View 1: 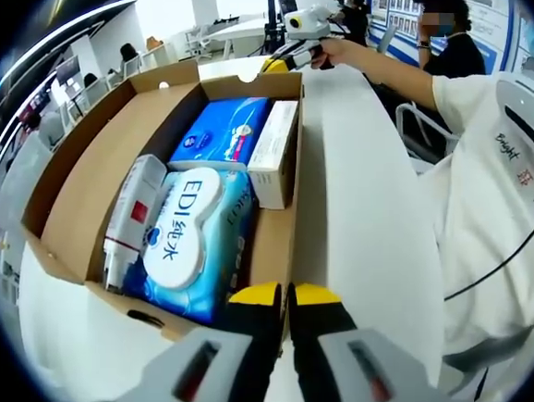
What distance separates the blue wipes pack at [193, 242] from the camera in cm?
13.6 centimeters
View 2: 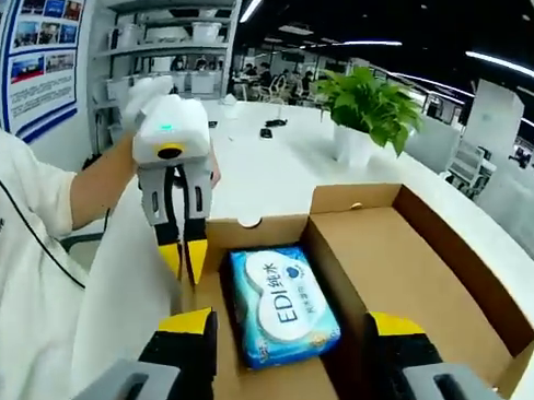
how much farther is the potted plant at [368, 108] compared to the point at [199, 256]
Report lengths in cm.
36.0 centimeters
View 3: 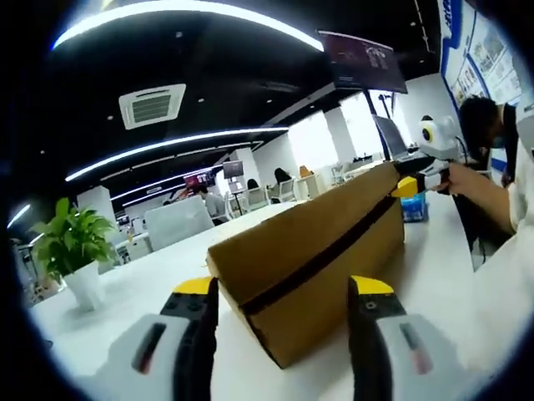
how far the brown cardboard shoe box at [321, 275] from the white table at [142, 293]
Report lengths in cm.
51.0 centimeters
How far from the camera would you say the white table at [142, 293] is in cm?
33.6 centimeters
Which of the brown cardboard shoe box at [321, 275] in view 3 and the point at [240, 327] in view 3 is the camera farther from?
the point at [240, 327] in view 3
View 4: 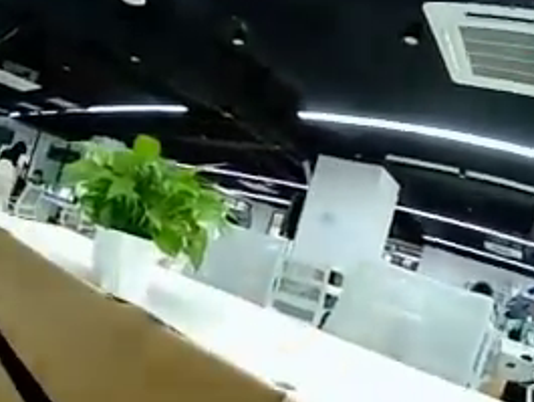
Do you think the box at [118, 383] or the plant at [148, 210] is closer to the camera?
the box
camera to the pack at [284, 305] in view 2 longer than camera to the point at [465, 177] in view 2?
no
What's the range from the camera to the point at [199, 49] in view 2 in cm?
198.4 centimeters
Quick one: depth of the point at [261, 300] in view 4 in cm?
196.6 centimeters
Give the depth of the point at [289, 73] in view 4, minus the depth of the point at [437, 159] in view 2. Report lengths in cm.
249.3 centimeters
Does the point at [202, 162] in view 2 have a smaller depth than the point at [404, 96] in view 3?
yes
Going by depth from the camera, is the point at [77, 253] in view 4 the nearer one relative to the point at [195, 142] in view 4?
yes
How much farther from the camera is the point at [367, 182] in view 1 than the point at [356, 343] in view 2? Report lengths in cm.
4.9 centimeters
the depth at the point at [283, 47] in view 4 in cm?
345.0 centimeters
